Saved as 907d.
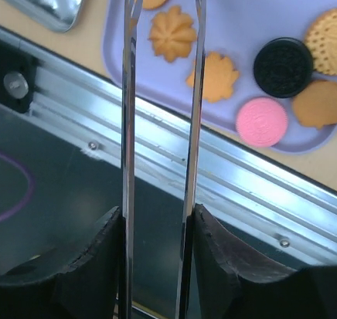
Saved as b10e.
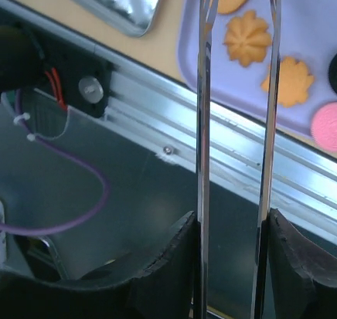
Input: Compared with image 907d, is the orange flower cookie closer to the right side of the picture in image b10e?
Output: yes
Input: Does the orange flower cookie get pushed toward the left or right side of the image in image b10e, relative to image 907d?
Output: right
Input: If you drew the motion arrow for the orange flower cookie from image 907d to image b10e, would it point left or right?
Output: right
